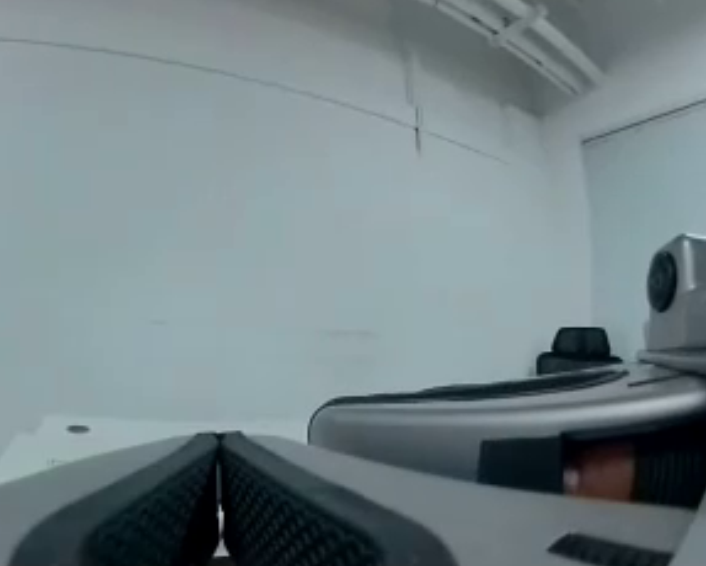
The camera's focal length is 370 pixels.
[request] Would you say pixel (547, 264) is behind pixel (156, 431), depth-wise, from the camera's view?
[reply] Yes
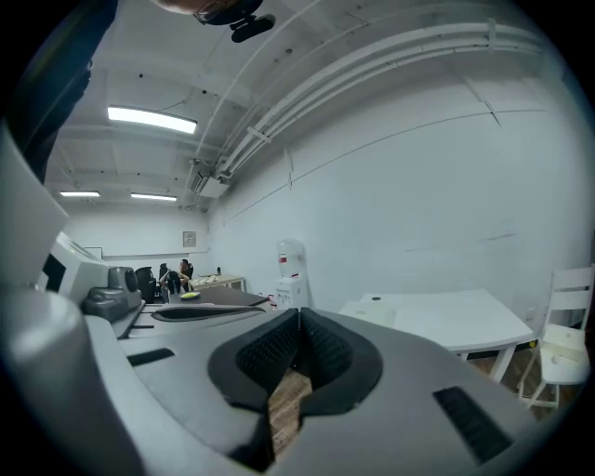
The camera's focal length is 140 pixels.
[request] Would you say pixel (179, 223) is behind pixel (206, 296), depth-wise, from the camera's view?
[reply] Yes
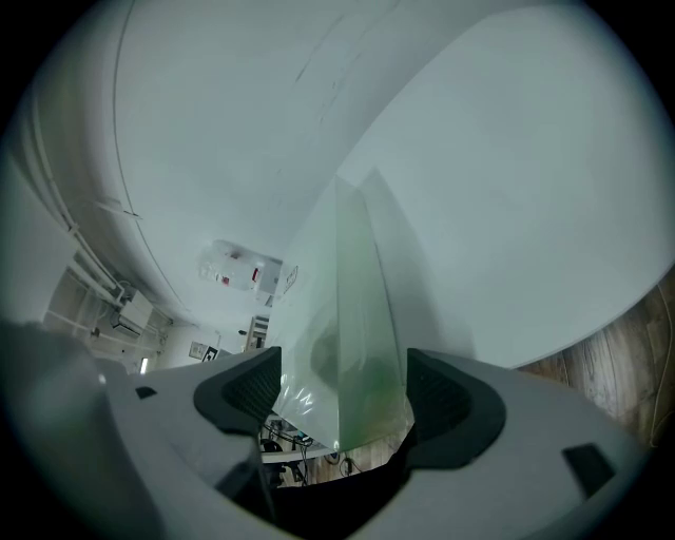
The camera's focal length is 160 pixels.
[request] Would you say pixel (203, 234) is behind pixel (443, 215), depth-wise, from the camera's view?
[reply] Yes
